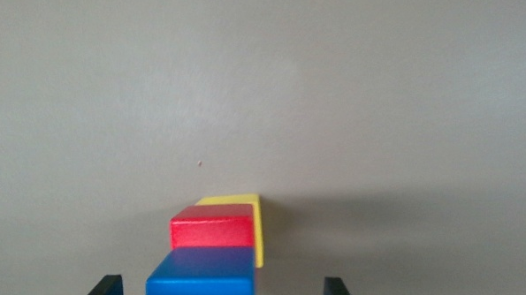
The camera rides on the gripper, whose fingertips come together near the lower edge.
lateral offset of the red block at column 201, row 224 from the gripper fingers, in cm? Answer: 2 cm to the left
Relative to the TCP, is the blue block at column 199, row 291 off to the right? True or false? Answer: false
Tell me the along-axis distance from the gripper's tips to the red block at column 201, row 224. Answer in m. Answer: 0.04 m
